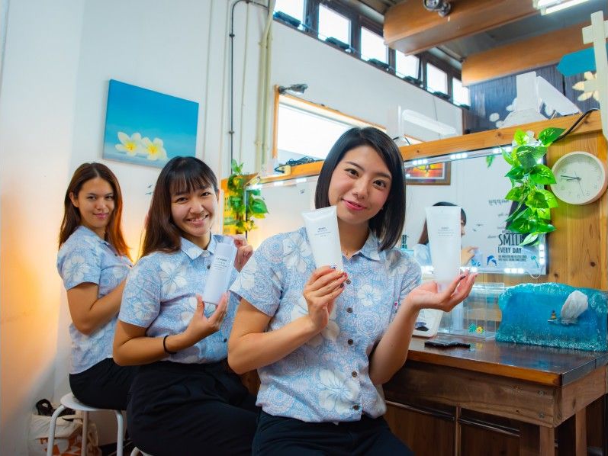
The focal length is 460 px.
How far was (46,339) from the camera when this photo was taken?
2151mm

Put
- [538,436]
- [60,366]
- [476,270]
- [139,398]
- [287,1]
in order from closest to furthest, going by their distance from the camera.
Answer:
[538,436]
[139,398]
[476,270]
[60,366]
[287,1]

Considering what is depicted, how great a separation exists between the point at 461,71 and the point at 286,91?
248cm

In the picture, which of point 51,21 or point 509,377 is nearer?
point 509,377

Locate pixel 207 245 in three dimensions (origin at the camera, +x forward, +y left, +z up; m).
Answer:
(1.53, 0.32, -0.06)

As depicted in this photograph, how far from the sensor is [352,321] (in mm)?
1073

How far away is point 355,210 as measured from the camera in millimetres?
1103

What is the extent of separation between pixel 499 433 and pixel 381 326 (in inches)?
37.2

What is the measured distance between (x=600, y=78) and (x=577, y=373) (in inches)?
25.7

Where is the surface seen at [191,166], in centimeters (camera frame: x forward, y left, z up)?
(145, 36, 19)

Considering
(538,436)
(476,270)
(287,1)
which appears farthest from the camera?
(287,1)

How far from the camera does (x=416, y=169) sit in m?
2.04

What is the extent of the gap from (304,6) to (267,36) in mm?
611

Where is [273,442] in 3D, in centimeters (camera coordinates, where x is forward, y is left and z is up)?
(96, 6, -45)

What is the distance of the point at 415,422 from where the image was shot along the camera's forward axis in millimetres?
1899

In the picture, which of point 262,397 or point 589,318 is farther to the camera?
point 589,318

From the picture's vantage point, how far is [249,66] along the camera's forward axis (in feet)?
10.7

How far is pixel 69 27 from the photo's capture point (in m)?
2.22

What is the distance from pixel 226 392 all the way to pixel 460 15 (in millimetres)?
3186

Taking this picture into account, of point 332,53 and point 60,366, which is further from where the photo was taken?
point 332,53

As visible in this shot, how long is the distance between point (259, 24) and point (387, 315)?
9.29 ft

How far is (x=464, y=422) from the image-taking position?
1759 millimetres

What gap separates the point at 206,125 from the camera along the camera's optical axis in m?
2.98
